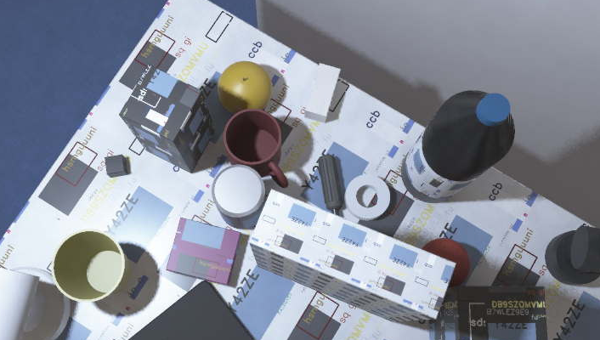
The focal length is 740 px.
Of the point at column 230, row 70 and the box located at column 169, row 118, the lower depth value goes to the box located at column 169, row 118.
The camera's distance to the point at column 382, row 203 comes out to 101 centimetres.
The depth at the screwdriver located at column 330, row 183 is 101 centimetres.
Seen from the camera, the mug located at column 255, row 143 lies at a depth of 104 centimetres.
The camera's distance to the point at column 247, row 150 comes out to 104 centimetres.
